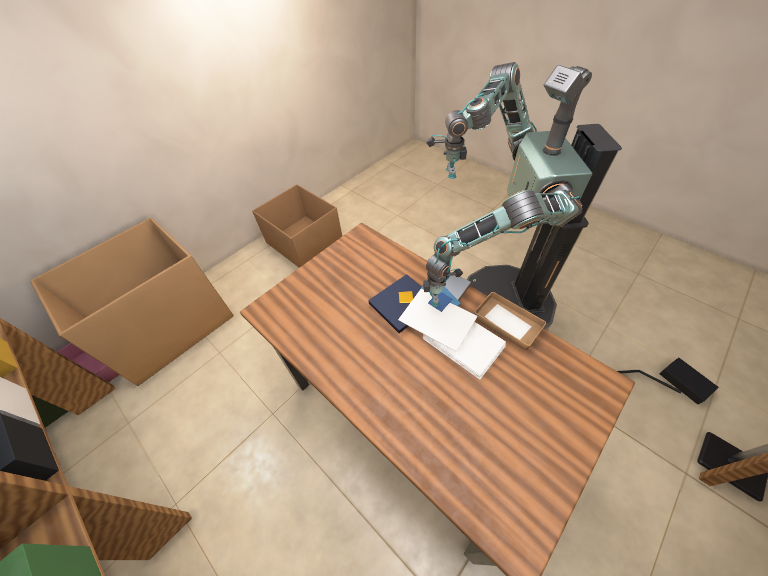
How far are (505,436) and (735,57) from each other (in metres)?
2.513

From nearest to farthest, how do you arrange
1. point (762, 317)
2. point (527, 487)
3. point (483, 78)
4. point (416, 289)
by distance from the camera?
point (527, 487)
point (416, 289)
point (762, 317)
point (483, 78)

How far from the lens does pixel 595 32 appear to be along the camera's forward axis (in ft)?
7.351

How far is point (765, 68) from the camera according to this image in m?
1.851

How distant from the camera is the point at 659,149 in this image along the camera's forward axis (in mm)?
2386

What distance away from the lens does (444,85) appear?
126.31 inches

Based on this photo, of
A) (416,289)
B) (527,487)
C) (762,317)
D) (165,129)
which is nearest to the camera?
(527,487)

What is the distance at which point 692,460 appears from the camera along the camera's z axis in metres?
1.701

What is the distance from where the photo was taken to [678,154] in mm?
2331

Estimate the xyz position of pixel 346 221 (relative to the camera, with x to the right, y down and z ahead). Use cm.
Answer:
(-33.4, -59.2, 300.7)

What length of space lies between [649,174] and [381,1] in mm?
2450

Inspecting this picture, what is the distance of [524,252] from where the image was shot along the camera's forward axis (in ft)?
8.712

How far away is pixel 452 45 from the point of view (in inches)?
115.36

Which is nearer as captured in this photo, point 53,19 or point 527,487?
point 527,487

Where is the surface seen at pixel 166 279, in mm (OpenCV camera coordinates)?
(-1222, -48, 1898)

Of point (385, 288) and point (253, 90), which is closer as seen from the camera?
point (385, 288)

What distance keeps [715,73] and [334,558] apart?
3337mm

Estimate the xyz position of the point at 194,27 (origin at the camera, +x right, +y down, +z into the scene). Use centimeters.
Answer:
(-105.2, -144.6, 187.6)

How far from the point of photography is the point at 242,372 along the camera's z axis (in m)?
2.139

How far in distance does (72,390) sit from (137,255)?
0.866 m

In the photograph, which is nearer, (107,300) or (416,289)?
(416,289)

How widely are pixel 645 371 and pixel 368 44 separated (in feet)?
10.173

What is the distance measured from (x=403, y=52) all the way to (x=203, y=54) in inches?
72.71
